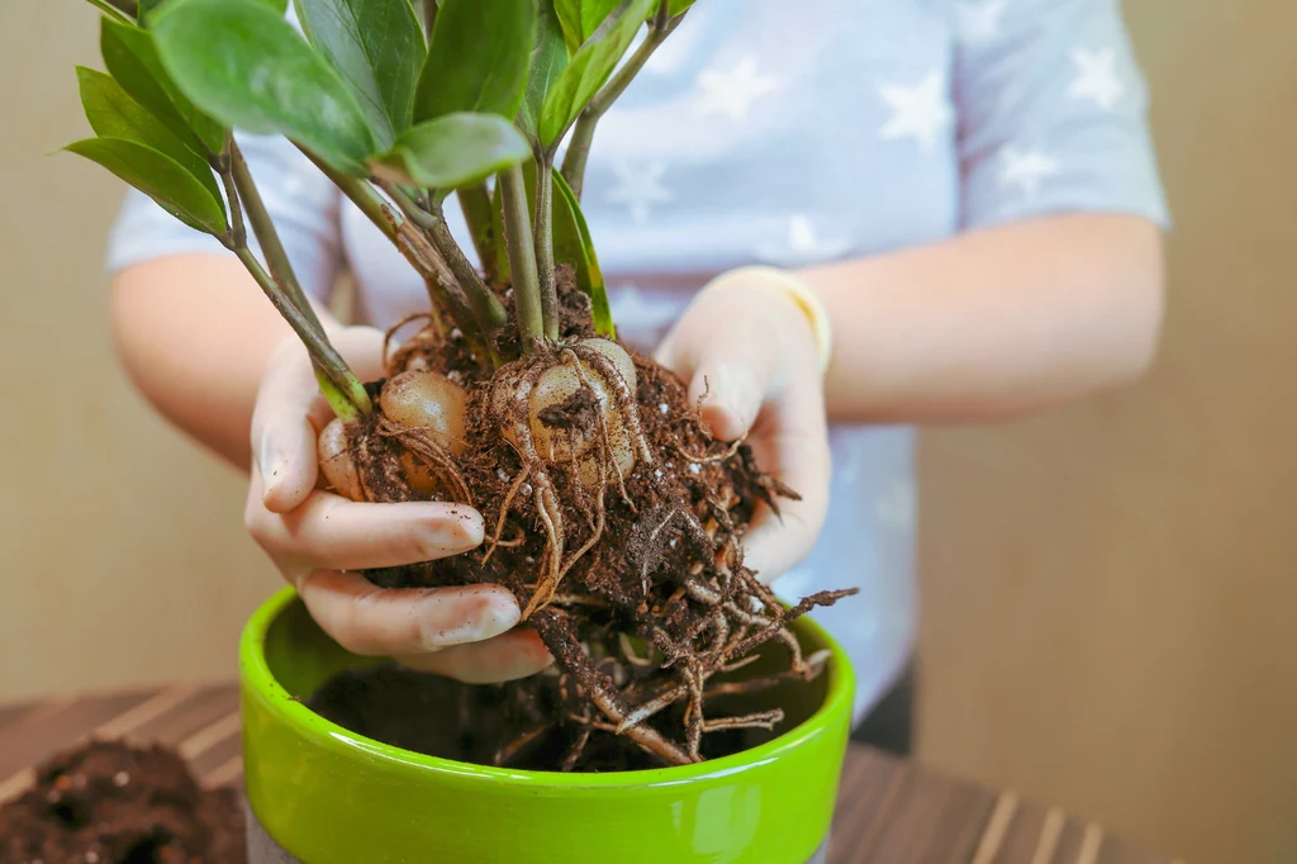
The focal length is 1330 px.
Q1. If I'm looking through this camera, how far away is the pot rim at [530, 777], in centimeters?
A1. 41.3 cm

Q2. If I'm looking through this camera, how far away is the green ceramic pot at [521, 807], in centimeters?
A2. 41.3 cm

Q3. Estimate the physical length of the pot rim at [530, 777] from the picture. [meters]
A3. 0.193 m

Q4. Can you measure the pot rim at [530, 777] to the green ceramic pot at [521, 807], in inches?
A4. 0.4 in

